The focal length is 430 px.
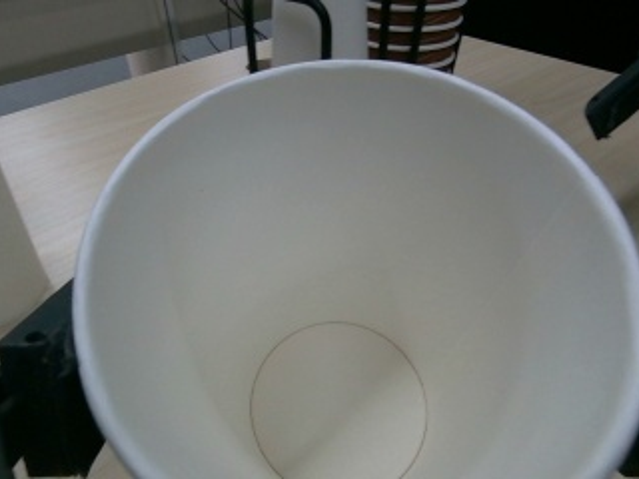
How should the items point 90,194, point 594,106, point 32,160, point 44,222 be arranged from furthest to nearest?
1. point 32,160
2. point 90,194
3. point 44,222
4. point 594,106

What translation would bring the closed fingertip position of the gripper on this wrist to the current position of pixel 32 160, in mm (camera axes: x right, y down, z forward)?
(-247, -74, 237)

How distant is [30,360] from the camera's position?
0.065m

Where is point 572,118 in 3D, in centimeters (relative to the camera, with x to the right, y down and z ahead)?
(22.3, -10.7, 39.7)

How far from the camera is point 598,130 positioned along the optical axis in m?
0.261

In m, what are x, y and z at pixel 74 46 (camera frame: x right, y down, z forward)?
(-0.785, -0.619, 1.323)

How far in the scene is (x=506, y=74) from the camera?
1.580 ft

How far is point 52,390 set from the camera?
66mm

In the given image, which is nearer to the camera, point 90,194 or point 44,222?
point 44,222

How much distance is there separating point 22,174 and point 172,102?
0.527 feet

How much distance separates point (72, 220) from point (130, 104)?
0.195 metres

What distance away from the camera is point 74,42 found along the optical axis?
1317 mm

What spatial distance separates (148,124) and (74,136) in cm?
6.8

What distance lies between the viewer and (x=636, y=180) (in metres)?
0.323

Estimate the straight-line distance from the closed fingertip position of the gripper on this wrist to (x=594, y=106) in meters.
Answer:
0.224

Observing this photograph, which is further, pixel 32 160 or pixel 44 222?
pixel 32 160

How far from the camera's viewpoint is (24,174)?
334 mm

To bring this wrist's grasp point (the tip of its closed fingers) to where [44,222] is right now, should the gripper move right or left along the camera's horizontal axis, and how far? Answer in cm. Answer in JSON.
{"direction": "left", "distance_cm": 19.4}

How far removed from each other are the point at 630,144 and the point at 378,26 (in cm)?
23.1

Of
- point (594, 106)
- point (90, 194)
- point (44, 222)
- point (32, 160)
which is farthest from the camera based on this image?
point (32, 160)

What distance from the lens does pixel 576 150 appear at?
353 millimetres

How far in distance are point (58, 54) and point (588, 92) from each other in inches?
57.54

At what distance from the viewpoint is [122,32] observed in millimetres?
1389

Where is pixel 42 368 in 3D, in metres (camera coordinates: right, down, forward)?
(-0.044, 0.020, 0.065)

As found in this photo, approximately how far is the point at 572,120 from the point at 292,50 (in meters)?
0.269
